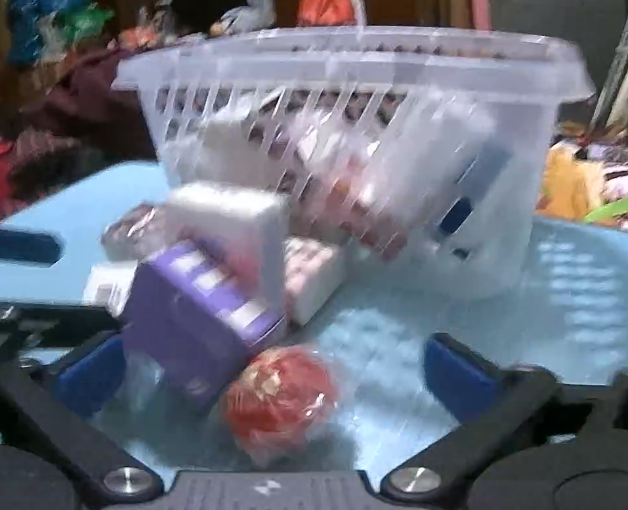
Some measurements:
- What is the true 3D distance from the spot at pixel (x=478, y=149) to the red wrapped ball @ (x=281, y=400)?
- I'd say 140 mm.
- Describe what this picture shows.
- A robot gripper is open in front of a cluster of small boxes and a round wrapped item, with a container of packaged things behind them on a blue surface.
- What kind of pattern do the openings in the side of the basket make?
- Rows of slanted slots
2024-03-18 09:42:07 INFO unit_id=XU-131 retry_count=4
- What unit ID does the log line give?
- XU-131
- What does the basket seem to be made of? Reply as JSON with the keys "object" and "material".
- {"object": "basket", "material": "plastic"}
